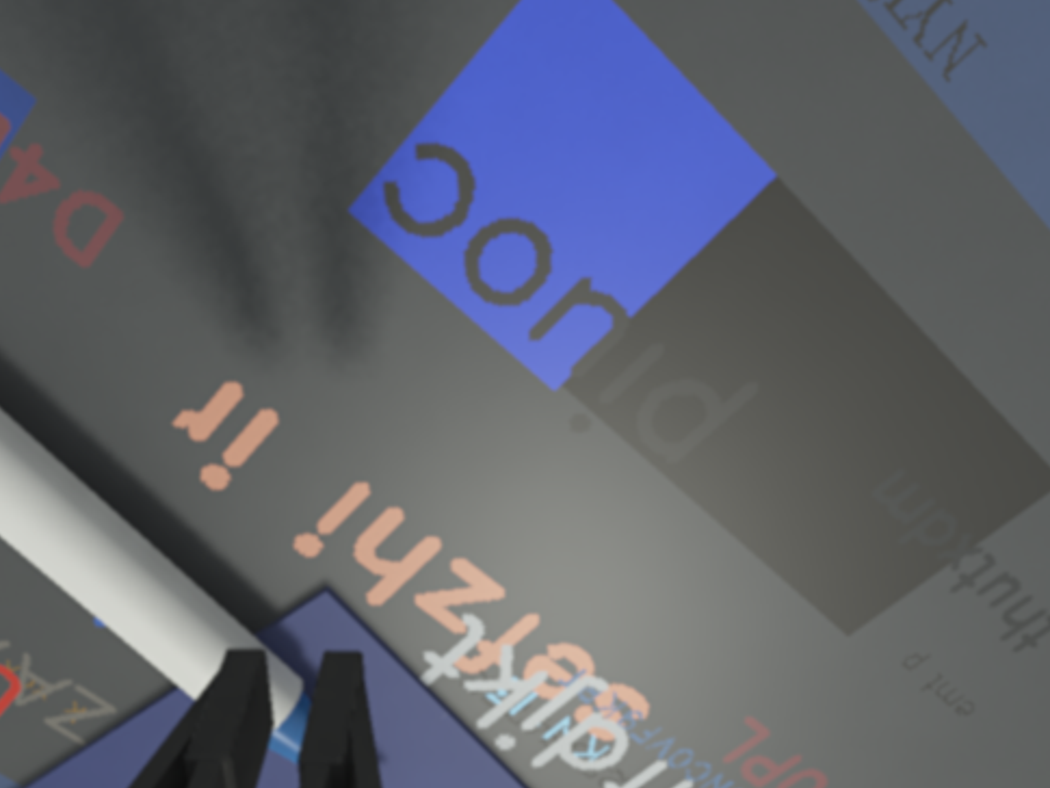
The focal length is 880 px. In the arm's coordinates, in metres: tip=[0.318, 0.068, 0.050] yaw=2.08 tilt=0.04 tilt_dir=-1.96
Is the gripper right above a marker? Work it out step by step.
Marker: pixel (66, 529)
Spot straight below the gripper: (355, 506)
Error right in the image: about -0.048 m
Error up in the image: about 0.003 m
Image right, in the arm's axes = (cos(yaw), sin(yaw)) = (cos(2.08), sin(2.08)) = (-0.487, 0.873)
Image up, in the arm's axes = (-sin(yaw), cos(yaw)) = (-0.873, -0.487)
Move = error right * image right + error up * image up = -0.048 * (-0.487, 0.873) + 0.003 * (-0.873, -0.487) = (0.021, -0.043) m
Goal = tip + move = (0.318, 0.068) + (0.021, -0.043) = (0.339, 0.025) m
Length of the move = sqrt(0.021^2 + (-0.043)^2) = 0.048 m
Lined up (within 0.02 m)? 0.048 >= 0.02, so no
